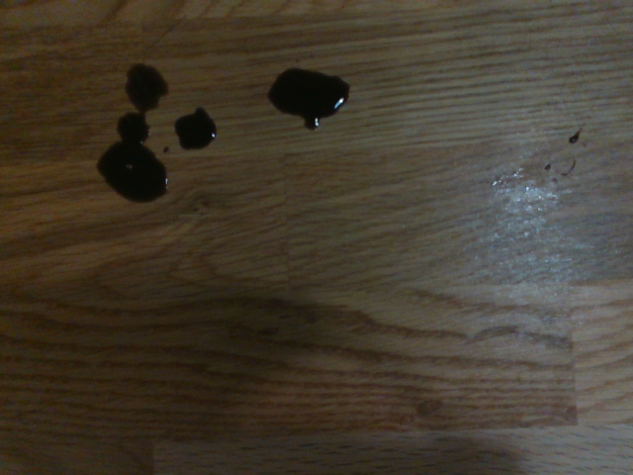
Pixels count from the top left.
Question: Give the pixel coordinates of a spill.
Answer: x=135, y=171

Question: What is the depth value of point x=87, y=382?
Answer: 20.3 cm.

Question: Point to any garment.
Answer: I'd need a view that shows the garment, and this one doesn't.

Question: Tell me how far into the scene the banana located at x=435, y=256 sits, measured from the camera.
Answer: This photo doesn't show any banana.

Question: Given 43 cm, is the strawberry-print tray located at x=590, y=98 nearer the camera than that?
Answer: I don't see any strawberry-print tray in this image.

